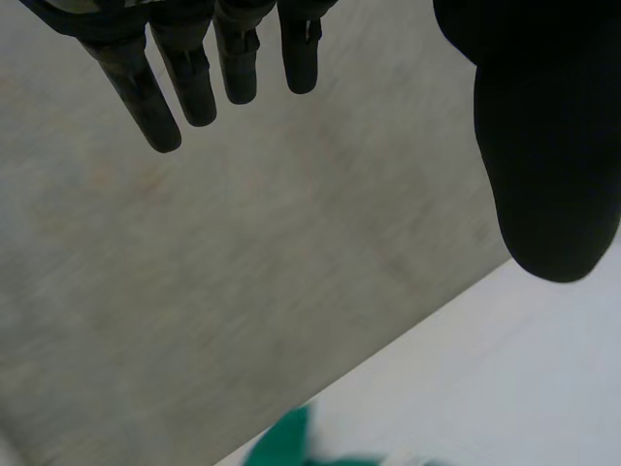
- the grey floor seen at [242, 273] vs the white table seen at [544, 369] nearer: white table
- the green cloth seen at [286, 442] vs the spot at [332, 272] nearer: green cloth seen at [286, 442]
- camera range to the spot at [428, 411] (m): 0.44
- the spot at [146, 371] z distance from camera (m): 0.54
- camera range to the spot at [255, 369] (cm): 58
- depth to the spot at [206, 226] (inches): 22
